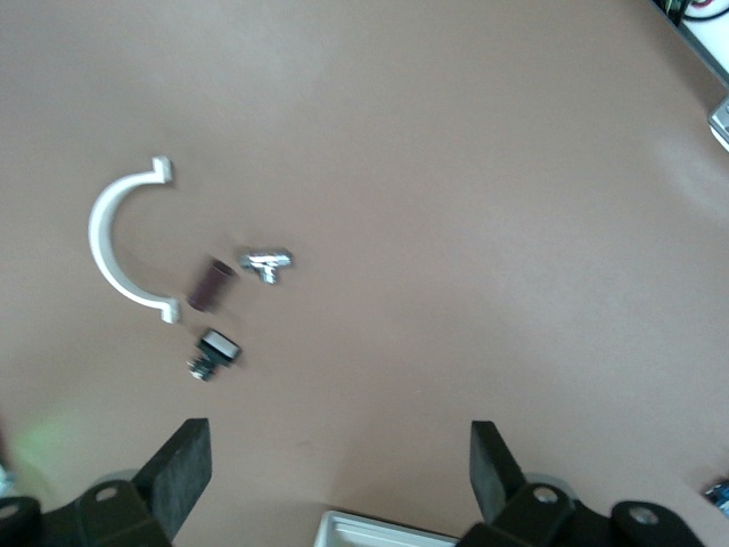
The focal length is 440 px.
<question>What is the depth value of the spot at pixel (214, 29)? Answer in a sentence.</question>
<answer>The depth of the spot at pixel (214, 29) is 49.1 cm.</answer>
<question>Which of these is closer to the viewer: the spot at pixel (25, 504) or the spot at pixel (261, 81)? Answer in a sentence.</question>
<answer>Of the two, the spot at pixel (25, 504) and the spot at pixel (261, 81), the one nearest the camera is the spot at pixel (25, 504).</answer>
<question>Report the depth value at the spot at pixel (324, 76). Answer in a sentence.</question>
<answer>Measured from the camera, the spot at pixel (324, 76) is 50.3 cm away.</answer>
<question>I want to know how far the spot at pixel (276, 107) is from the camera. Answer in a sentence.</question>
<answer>The z-distance from the camera to the spot at pixel (276, 107) is 51.1 cm.</answer>
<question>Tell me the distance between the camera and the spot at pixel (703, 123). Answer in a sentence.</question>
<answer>The distance between the lens and the spot at pixel (703, 123) is 51.6 cm.</answer>
